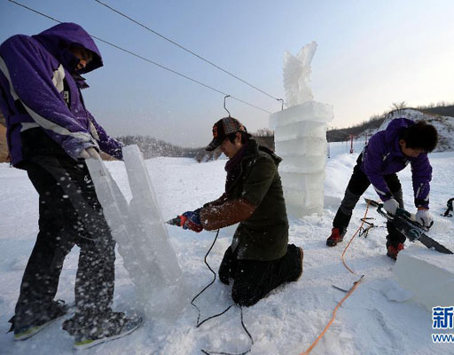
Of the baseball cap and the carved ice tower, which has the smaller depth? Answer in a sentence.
Measured from the camera, the closer of the baseball cap and the carved ice tower is the baseball cap.
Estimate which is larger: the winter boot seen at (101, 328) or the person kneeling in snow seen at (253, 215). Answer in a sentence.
If the winter boot seen at (101, 328) and the person kneeling in snow seen at (253, 215) were placed side by side, the bigger would be the person kneeling in snow.
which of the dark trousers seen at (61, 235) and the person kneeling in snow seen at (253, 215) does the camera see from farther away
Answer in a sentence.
Comparing the dark trousers seen at (61, 235) with the person kneeling in snow seen at (253, 215), the object at greater depth is the person kneeling in snow.
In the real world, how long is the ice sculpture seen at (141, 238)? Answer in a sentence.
In the real world, the longest dimension of the ice sculpture seen at (141, 238) is about 0.93 meters.
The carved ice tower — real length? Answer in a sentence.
Lengthwise, the carved ice tower comes in at around 2.03 meters.
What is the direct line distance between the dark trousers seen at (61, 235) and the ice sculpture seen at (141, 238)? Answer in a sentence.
The Euclidean distance from the dark trousers seen at (61, 235) to the ice sculpture seen at (141, 238) measures 0.38 meters.
